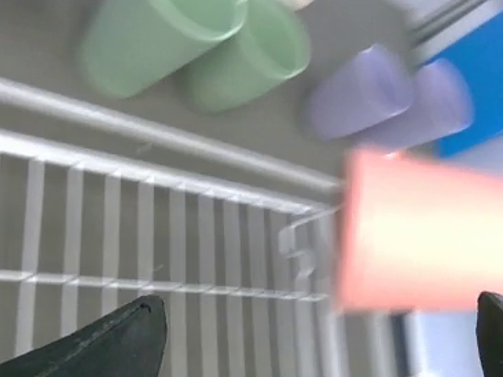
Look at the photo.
Which would a lidar pulse from the camera bounce back from sooner: the green cup at pixel (172,29) or the pink cup at pixel (437,235)?
(1) the green cup (2) the pink cup
Answer: (2) the pink cup
Which direction, left or right, in the image should the pink cup at pixel (437,235) be carried to place it onto the green cup at pixel (172,29)?
(1) right (2) left
Answer: (2) left
If you covered the half of the photo that doesn't show the green cup at pixel (172,29), which half would stay visible, right or left?
(1) left (2) right
Answer: (1) left
If someone wrongly assumed the pink cup at pixel (437,235) and the green cup at pixel (172,29) were equally far from the camera, would they overestimate or underestimate how big the green cup at pixel (172,29) is compared with the pink cup at pixel (437,235)?
(1) overestimate (2) underestimate
Answer: (2) underestimate
